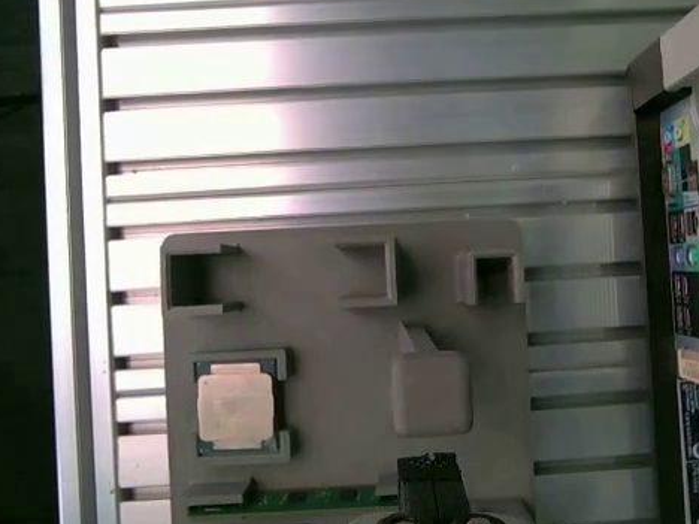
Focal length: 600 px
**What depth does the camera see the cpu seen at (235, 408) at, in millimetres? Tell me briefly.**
The range from the camera to the cpu seen at (235, 408) is 348 millimetres.

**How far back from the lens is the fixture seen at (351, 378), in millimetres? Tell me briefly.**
Looking through the camera, the fixture seen at (351, 378) is about 360 millimetres away.

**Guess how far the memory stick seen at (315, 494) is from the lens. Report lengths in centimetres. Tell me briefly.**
From the lens, the memory stick seen at (315, 494) is about 35.1 centimetres away.

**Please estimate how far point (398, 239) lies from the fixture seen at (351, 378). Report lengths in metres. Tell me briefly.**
The direct distance between point (398, 239) and the fixture seen at (351, 378) works out to 0.088 metres.

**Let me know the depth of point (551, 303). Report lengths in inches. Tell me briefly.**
Point (551, 303) sits 14.1 inches from the camera.

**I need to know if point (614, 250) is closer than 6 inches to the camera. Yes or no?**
no

